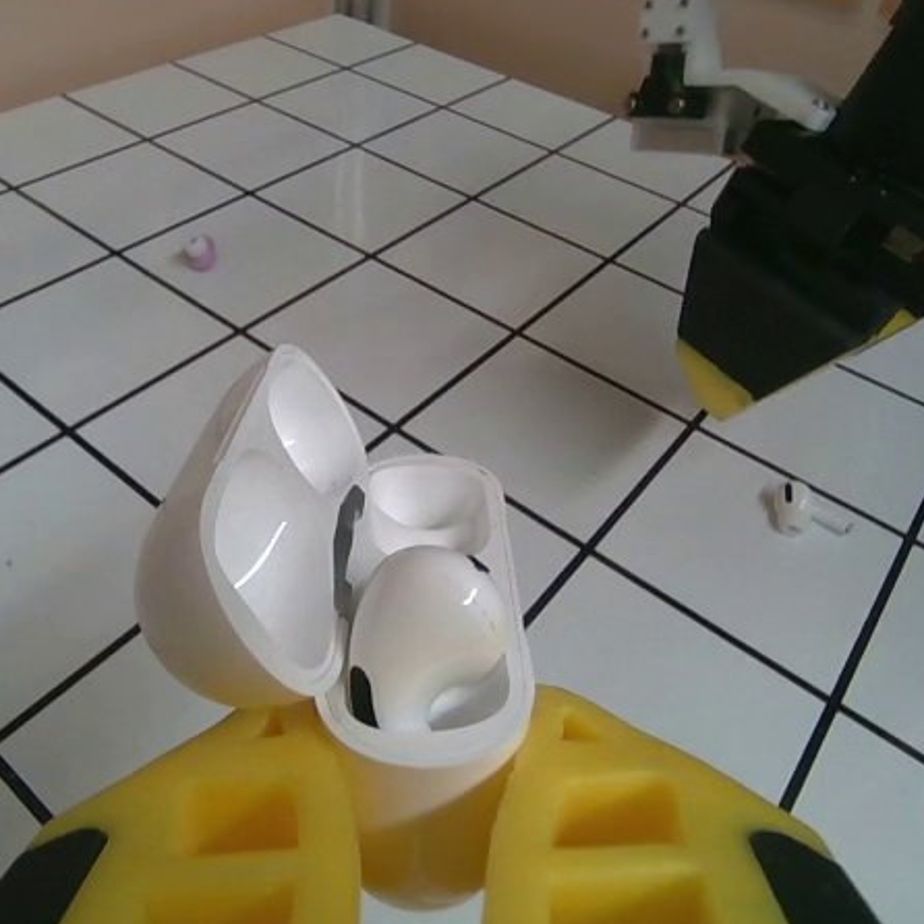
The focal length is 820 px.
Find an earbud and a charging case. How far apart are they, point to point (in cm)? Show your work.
Earbud: at (431, 626), depth ~ 7.5 cm
Charging case: at (270, 533), depth ~ 8.2 cm
Offset across the image ~ 1.8 cm
Depth offset = 8.2 - 7.5 = 0.7 cm
Straight-line distance = sqrt(offset across the image**2 + depth offset**2) = sqrt(1.8**2 + 0.7**2) = 1.9 cm
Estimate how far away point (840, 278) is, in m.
0.240
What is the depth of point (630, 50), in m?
0.664
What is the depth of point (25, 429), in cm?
35.0
